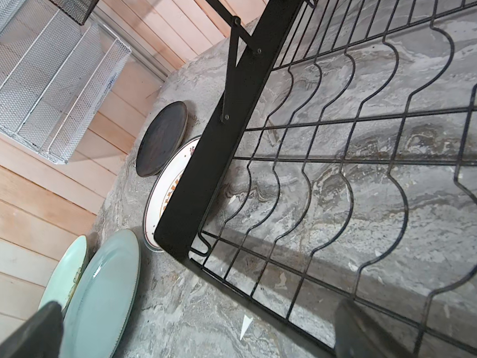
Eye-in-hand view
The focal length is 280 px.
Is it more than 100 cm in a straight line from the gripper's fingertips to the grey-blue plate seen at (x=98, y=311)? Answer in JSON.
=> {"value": false}
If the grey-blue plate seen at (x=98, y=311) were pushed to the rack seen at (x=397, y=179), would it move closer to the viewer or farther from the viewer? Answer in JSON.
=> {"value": "closer"}
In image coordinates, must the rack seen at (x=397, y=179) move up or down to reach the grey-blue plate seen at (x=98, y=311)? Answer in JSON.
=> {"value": "down"}
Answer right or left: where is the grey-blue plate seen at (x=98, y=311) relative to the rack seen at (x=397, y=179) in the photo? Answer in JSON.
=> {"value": "left"}
